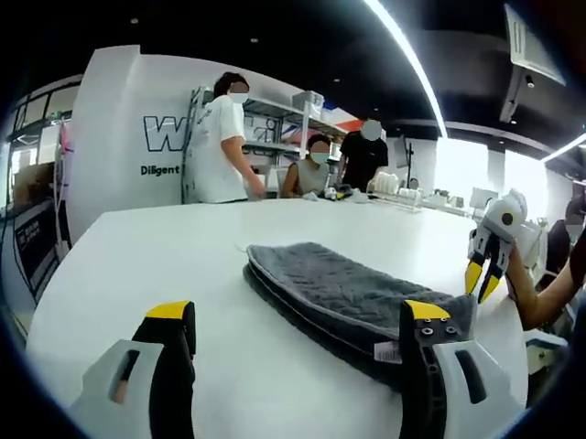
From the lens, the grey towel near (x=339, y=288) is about 24.6 cm away.
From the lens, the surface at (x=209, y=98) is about 180.8 cm away.
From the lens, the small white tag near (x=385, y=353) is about 12.5 cm away.
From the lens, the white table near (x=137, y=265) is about 26.3 cm away.
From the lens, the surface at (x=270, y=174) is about 266.6 cm away.
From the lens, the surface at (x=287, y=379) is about 12.9 cm away.
